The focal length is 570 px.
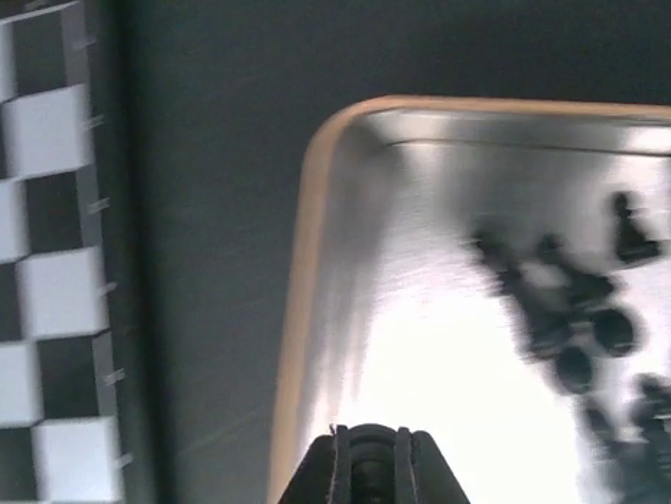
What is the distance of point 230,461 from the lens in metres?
0.216

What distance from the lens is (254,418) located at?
8.44 inches

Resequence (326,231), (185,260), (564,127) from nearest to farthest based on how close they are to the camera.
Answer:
(326,231), (564,127), (185,260)

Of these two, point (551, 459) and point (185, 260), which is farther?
point (185, 260)

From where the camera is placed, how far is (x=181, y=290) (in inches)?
8.82

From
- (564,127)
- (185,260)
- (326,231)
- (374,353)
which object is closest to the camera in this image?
(326,231)

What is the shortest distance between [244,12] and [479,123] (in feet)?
0.335

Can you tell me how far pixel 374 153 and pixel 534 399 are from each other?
101 millimetres

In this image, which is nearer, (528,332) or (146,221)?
(528,332)

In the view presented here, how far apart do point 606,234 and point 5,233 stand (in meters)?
0.225

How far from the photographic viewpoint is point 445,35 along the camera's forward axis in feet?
0.659

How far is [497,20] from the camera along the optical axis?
0.196 metres

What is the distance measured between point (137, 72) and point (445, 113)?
14.1 centimetres

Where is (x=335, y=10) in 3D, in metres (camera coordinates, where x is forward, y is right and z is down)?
(0.212, 0.000, -0.090)

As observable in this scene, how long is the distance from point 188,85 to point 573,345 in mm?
173

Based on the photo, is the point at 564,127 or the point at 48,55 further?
the point at 48,55

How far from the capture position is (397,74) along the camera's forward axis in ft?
0.672

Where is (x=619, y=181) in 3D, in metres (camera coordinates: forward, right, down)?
(0.181, 0.093, -0.023)

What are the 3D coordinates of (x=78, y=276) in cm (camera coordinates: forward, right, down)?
(21.9, -9.8, 0.9)

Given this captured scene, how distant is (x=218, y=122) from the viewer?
0.222 metres

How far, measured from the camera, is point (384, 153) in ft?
0.662

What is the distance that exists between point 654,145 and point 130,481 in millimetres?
218

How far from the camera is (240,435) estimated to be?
21.6 cm
